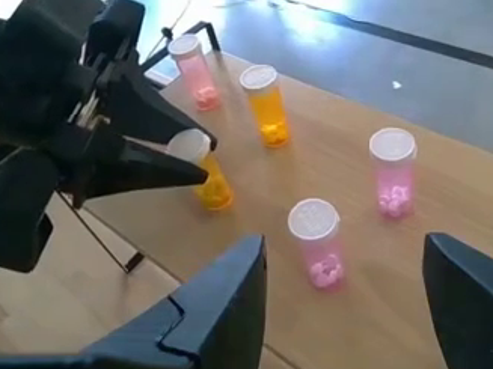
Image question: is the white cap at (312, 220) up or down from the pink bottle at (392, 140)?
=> down
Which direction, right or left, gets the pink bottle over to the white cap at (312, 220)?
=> left
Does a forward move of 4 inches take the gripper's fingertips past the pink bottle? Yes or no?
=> No.
